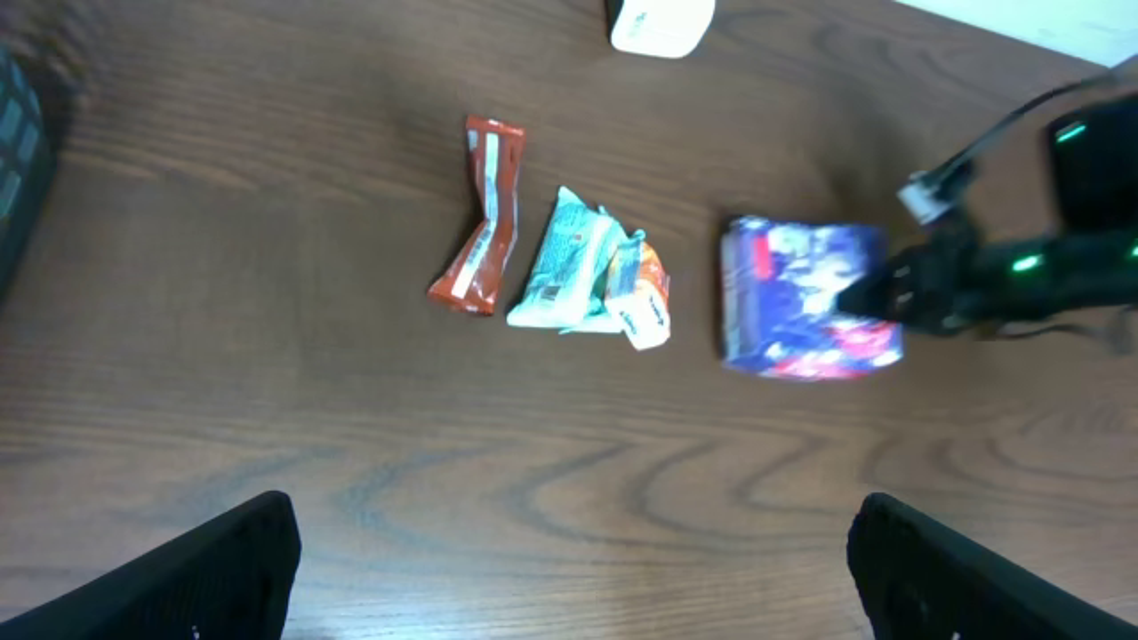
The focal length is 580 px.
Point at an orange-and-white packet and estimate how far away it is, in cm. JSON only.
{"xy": [637, 278], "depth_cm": 43.2}
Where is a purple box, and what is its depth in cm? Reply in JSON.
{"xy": [792, 264], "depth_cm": 47.8}
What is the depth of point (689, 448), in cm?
47.7
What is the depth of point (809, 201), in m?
0.583
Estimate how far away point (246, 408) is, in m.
0.377
